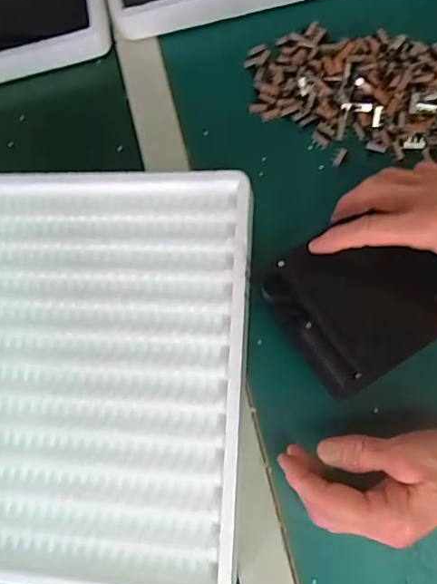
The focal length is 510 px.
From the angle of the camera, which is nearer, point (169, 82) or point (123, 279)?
point (123, 279)

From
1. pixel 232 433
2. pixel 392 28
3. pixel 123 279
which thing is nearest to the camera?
pixel 232 433

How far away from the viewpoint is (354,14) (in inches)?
18.72

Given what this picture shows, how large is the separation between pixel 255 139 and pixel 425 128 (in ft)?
0.476

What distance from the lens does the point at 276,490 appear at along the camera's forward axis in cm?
39.6

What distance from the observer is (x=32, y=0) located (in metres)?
0.468

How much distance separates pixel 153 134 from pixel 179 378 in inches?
8.97

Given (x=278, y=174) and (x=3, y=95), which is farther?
(x=3, y=95)

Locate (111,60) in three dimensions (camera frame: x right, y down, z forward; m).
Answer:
(-0.108, -0.232, 0.502)

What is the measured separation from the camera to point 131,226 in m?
0.431

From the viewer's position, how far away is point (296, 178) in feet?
1.467

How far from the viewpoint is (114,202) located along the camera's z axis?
436 mm

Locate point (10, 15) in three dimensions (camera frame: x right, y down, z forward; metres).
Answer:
(-0.192, -0.255, 0.461)

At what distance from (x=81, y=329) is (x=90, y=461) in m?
0.104

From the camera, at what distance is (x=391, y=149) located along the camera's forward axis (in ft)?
1.427

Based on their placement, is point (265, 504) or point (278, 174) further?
point (278, 174)

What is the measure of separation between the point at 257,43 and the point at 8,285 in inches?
12.67

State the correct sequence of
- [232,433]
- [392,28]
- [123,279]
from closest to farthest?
1. [232,433]
2. [123,279]
3. [392,28]

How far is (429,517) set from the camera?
0.302m

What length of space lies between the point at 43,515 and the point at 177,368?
0.151m

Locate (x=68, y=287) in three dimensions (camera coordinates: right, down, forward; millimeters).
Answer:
(-127, -5, 432)

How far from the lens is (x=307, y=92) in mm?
448

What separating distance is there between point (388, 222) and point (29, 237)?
299 mm
